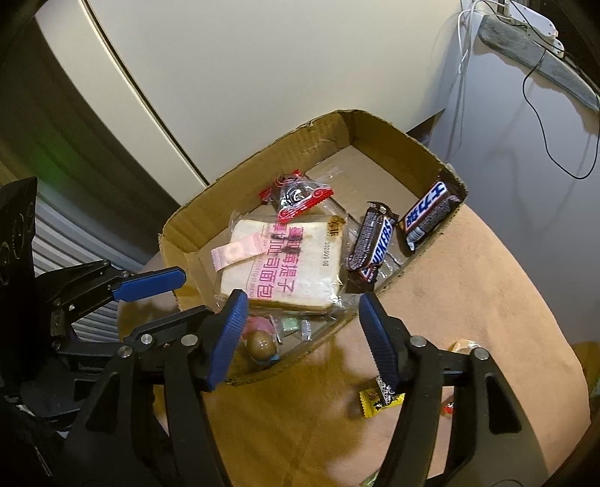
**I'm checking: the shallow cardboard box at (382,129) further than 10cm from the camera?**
Yes.

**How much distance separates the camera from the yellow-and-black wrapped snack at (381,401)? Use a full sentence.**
From the viewpoint of this photo, the yellow-and-black wrapped snack at (381,401) is 15.2cm away.

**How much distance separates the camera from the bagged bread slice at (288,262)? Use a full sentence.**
Relative to the camera, the bagged bread slice at (288,262) sits at a depth of 18.6cm.

